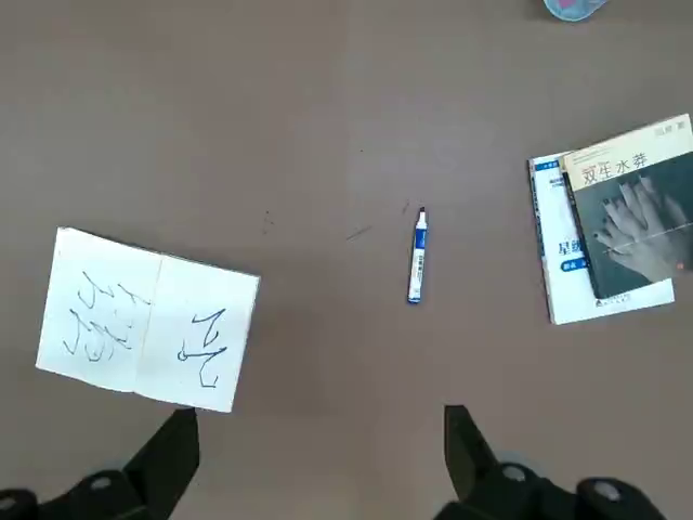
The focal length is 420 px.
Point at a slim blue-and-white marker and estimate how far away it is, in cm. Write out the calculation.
Position in the image: (422, 228)
Opposite edges: (413, 303), (423, 206)
Apparent size = √((423 - 413)² + (303 - 206)²) = 98 px
True size ≈ 13.7 cm
Depth = focal length × true size / apparent size = 420 × 13.7 / 98 = 58.7 cm
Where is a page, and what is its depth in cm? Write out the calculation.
Position in the image: (102, 284)
Opposite edges: (80, 379), (110, 241)
Apparent size = √((110 - 80)² + (379 - 241)²) = 141 px
True size ≈ 21.3 cm
Depth = focal length × true size / apparent size = 420 × 21.3 / 141 = 63.4 cm
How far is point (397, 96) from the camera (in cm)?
56.6
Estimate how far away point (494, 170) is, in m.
0.579
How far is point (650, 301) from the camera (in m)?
0.593
